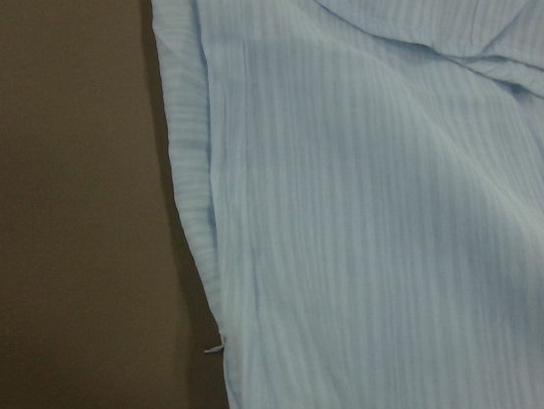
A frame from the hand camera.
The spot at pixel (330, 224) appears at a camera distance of 185 millimetres.
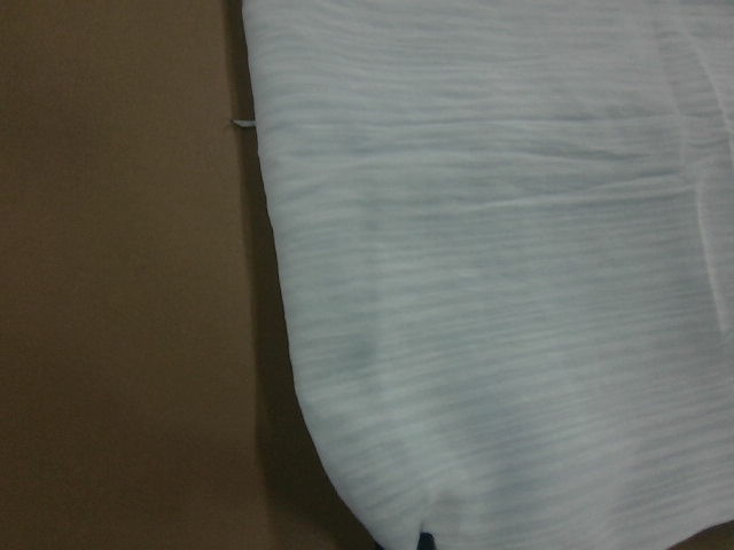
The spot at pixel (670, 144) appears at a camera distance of 219 millimetres.
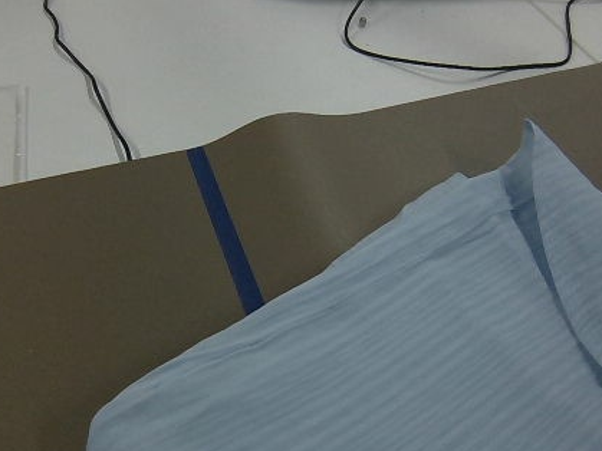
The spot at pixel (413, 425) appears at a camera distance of 269 millimetres.
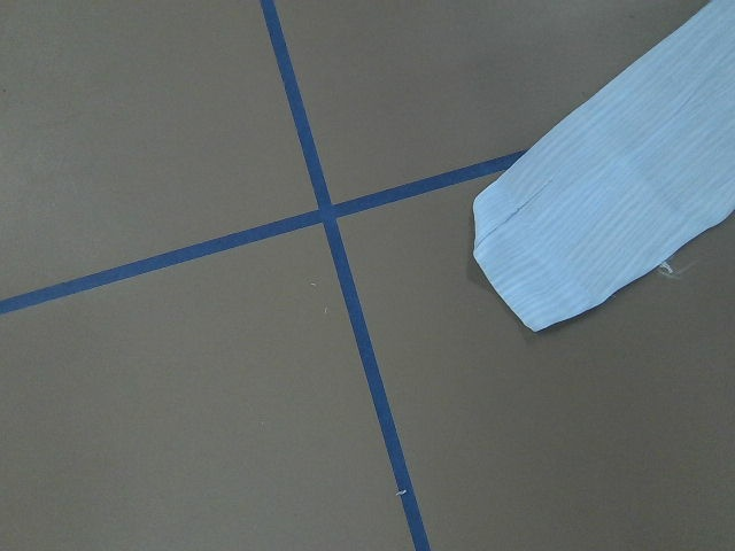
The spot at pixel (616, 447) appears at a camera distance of 372 millimetres.
